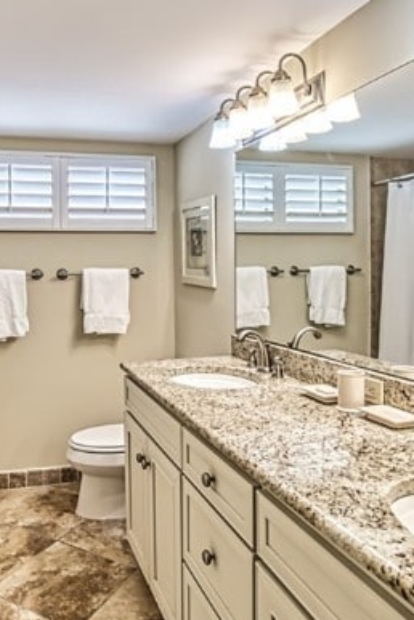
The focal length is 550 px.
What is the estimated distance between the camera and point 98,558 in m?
2.41

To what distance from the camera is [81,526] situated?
273cm

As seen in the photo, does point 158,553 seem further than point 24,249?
No

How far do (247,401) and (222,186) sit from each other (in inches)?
54.1

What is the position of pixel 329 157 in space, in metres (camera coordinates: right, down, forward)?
(0.44, -0.56, 2.10)

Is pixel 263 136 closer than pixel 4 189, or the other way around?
pixel 263 136

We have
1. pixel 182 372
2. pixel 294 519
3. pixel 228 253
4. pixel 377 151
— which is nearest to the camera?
pixel 294 519

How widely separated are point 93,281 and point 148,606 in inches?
71.9

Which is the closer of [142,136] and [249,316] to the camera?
[249,316]

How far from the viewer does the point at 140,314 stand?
3502 mm

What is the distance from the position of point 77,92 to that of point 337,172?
1.24m

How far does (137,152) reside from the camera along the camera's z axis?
11.3 feet

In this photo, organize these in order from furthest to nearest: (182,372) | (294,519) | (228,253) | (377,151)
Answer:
(228,253)
(182,372)
(377,151)
(294,519)

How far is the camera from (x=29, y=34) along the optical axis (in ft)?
6.17

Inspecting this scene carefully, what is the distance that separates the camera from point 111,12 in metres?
1.77

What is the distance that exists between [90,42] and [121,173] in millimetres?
1425

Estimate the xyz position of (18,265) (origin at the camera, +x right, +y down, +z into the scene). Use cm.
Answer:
(-114, -27, 319)

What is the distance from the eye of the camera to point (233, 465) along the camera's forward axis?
1.28 metres

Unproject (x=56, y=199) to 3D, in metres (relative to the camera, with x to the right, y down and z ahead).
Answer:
(-0.92, -0.67, 3.25)

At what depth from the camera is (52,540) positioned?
101 inches

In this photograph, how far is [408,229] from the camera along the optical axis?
5.80 ft

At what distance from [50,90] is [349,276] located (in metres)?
1.55

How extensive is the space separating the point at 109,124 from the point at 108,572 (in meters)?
2.28
